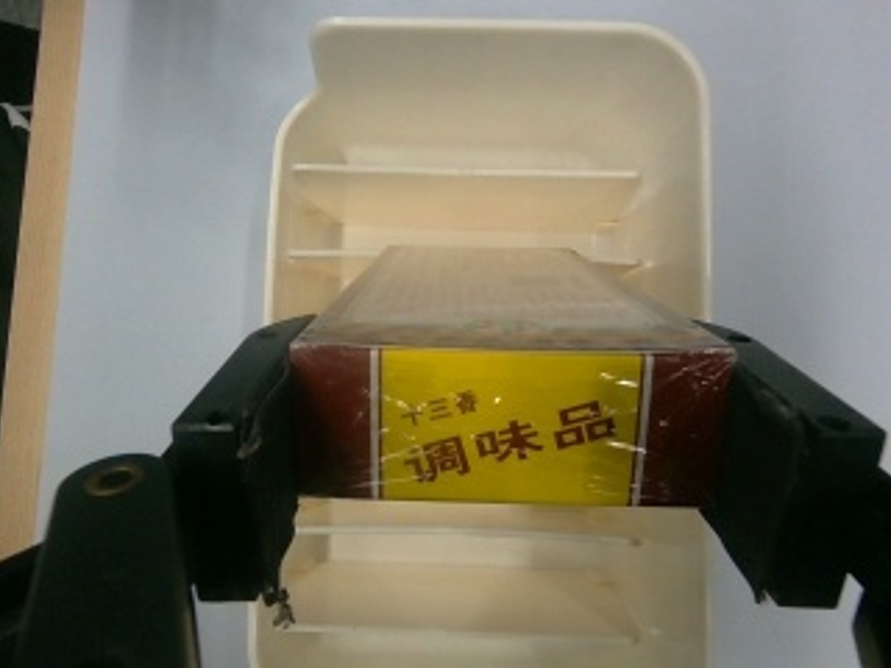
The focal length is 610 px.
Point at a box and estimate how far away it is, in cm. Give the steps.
Pixel: (505, 382)
Endpoints: (293, 368), (724, 381)
Apparent size = √((724 − 293)² + (381 − 368)²) = 431 px
True size ≈ 5.7 cm
Depth = focal length × true size ÷ apparent size = 610 × 5.7 ÷ 431 = 8.1 cm
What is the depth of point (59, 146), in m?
0.289
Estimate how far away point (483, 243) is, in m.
0.268
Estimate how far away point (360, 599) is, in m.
0.228
